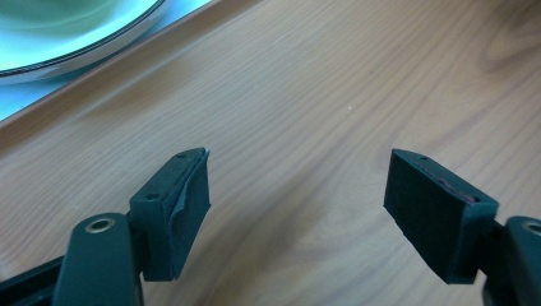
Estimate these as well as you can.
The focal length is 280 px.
Need depth of the wood grain located at 300,128 from the camera. [mm]
Answer:
144
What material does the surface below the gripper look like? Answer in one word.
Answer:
Wood
What is the true 3D distance from the spot at pixel 366,133 to the wood grain located at 300,128? [mm]
Answer:
36
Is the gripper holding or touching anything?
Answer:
No, the gripper's jaws are open with nothing between them.
Could you check if the spot at pixel 58,49 is closer to the camera than 230 mm?
Answer:
Yep
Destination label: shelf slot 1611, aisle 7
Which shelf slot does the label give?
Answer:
Slot 1611
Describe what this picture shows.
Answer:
Two dark gripper jaws are spread apart over a wood-grain surface, with part of a pale green rounded object with a dark rim in the top left corner.
